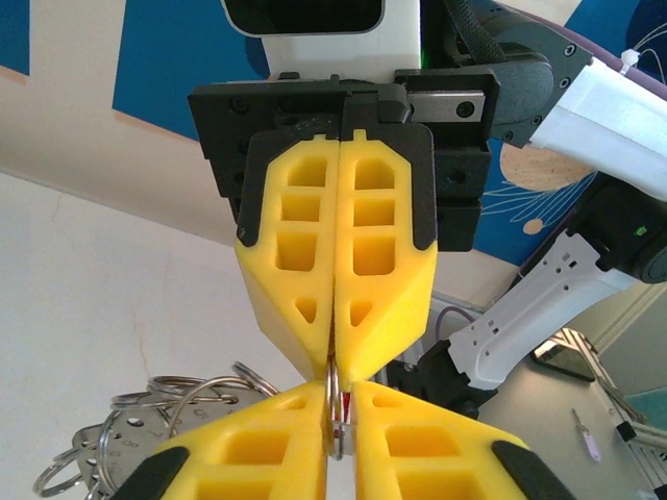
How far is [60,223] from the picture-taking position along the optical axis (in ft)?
1.867

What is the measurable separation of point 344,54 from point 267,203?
6.3 cm

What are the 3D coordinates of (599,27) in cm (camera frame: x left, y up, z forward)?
(-36.3, 30.3, 55.4)

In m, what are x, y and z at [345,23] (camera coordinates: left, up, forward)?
(-0.003, 0.062, 0.112)

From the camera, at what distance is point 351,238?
10.0 centimetres

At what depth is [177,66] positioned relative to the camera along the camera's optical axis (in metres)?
0.574

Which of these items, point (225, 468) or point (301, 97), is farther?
point (301, 97)

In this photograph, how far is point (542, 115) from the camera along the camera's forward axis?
0.230 m

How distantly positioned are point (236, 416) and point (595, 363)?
41.33 inches

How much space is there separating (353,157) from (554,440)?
2.438 feet

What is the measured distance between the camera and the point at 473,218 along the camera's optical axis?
0.154m

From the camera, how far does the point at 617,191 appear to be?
36.7 centimetres

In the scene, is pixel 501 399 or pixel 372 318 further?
pixel 501 399

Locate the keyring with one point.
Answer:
[339,425]

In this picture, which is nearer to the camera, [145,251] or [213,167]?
[213,167]

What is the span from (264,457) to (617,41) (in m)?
0.719

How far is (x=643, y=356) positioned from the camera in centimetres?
186.5

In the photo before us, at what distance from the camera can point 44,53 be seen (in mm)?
559
